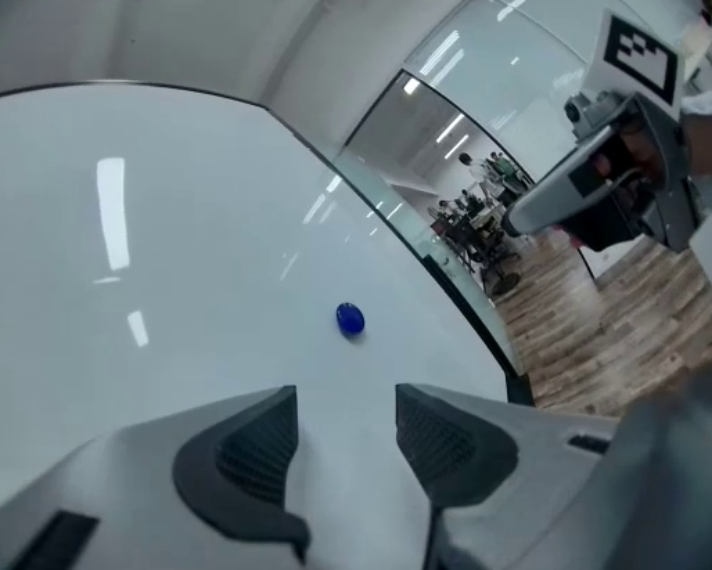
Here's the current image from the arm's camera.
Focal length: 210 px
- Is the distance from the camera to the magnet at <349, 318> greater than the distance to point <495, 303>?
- No.
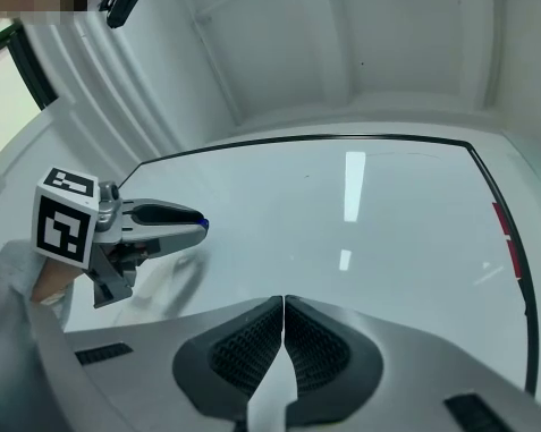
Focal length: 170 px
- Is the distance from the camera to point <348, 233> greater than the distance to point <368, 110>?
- No.
